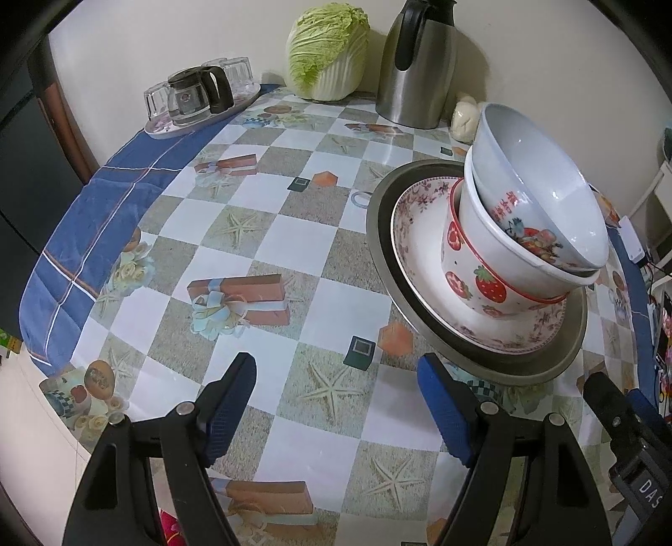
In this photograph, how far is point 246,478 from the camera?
0.147 meters

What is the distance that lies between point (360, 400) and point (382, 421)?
0.078 feet

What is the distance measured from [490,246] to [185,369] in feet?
0.772

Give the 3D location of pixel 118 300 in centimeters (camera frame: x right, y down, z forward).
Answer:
(-23.4, 1.2, 20.7)

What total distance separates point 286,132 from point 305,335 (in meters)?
0.316

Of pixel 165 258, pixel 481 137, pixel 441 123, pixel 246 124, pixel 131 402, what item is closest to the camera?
pixel 481 137

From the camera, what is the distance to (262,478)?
0.149 m

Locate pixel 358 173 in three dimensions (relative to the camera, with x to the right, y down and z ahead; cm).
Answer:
(2.9, -14.2, 29.6)

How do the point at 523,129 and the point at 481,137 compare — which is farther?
the point at 523,129

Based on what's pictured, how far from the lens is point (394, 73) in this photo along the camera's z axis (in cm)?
30.6

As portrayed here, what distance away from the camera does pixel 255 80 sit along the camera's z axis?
18.14 inches

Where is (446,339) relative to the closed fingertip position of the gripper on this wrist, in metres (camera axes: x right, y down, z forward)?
(0.069, -0.003, 0.017)

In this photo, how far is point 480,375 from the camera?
130 millimetres

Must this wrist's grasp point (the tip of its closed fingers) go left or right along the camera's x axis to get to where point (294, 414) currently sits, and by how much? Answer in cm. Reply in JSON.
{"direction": "left", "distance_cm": 3.0}

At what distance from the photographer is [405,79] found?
0.304 meters

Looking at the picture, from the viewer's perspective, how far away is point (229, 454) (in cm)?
15.5

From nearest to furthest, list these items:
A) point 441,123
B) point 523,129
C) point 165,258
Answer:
point 523,129 → point 165,258 → point 441,123

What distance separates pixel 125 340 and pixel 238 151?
286 mm

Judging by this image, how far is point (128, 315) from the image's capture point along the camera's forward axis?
7.89 inches

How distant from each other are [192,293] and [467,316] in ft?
0.774

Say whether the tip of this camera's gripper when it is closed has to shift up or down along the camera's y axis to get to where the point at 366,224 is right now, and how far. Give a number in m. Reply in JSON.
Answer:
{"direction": "up", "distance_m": 0.082}

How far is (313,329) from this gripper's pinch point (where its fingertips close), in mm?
77

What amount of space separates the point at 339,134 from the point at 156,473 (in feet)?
1.533

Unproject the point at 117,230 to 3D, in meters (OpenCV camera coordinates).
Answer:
(-0.292, -0.079, 0.249)

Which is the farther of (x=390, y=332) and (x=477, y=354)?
(x=390, y=332)

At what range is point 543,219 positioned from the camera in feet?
0.259

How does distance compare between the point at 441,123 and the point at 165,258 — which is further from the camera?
the point at 441,123
